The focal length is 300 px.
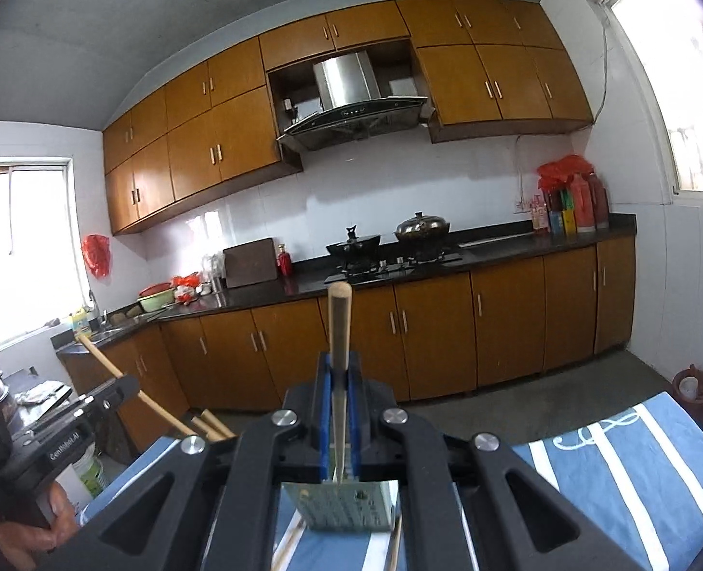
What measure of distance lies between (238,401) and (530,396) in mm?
1741

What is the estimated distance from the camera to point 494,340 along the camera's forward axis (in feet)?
4.556

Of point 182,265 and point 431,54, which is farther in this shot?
point 182,265

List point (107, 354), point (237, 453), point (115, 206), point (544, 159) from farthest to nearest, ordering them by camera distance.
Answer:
1. point (115, 206)
2. point (544, 159)
3. point (107, 354)
4. point (237, 453)

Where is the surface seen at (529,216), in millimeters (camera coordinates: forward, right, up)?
(1726, 1220, 469)

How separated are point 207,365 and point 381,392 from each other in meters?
1.869

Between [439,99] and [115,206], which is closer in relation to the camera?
[439,99]

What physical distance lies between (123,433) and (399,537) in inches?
68.31

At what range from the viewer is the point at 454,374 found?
1464mm

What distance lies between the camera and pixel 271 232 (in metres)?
2.006

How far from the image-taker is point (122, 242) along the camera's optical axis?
6.341ft

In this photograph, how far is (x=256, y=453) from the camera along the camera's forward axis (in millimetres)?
61

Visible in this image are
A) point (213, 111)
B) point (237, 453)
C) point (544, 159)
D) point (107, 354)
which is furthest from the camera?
point (544, 159)

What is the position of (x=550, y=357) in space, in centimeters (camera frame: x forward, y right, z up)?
(136.3, 112.4, -39.9)

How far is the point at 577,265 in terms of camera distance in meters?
1.230

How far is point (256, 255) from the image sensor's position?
6.545ft

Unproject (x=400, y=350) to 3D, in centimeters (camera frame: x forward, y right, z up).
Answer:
(146.7, 25.1, -32.6)

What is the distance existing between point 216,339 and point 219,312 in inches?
7.01

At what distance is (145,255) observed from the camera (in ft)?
7.219

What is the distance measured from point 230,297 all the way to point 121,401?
1.707 meters

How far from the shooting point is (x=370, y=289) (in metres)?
1.419

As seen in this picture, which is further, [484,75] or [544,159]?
[544,159]

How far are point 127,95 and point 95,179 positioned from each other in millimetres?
775
